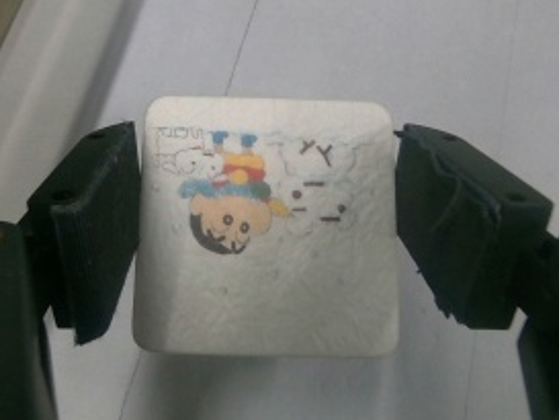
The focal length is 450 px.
checking depth order, point (41, 136) or the white tile at (269, 230) nearer the camera? Answer: white tile at (269, 230)
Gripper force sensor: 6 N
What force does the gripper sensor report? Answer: 6 N
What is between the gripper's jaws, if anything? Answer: The gripper has a white square piece with a cartoon picture between its jaws.
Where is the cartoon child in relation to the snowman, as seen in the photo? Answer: to the left of it
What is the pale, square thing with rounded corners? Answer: a flat piece with a cartoon print
If I'm looking through this camera, how far away is point (316, 80) in mm? Leave out the unit. Answer: 153
